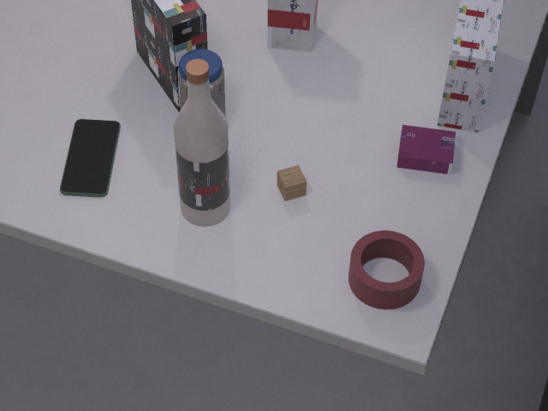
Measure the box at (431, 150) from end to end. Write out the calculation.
Physical size ~ 8.4 cm
Edges: (400, 146), (453, 153)
Apparent size = sqrt((453 - 400)**2 + (153 - 146)**2) = 53 px
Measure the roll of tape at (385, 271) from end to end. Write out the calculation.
Physical size ~ 11.5 cm
Edges: (379, 309), (392, 231)
Apparent size = sqrt((392 - 379)**2 + (309 - 231)**2) = 79 px
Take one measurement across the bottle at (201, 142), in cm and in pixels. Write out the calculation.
Physical size ~ 7.4 cm
Edges: (175, 143), (228, 142)
Apparent size = sqrt((228 - 175)**2 + (143 - 142)**2) = 53 px
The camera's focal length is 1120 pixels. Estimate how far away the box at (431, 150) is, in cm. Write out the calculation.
Depth = focal length * physical size / apparent size = 1120 * 8.4 / 53 = 177.5 cm
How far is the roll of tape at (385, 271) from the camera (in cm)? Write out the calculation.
Depth = focal length * physical size / apparent size = 1120 * 11.5 / 79 = 163.0 cm
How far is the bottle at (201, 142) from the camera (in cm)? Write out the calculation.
Depth = focal length * physical size / apparent size = 1120 * 7.4 / 53 = 156.4 cm
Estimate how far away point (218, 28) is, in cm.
194.6
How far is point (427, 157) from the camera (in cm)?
173.5
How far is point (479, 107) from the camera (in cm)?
176.0
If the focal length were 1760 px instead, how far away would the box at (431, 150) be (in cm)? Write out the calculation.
Depth = focal length * physical size / apparent size = 1760 * 8.4 / 53 = 278.9 cm
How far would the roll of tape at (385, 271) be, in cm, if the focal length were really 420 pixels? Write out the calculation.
Depth = focal length * physical size / apparent size = 420 * 11.5 / 79 = 61.1 cm
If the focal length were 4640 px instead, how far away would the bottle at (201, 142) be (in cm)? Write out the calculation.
Depth = focal length * physical size / apparent size = 4640 * 7.4 / 53 = 647.8 cm
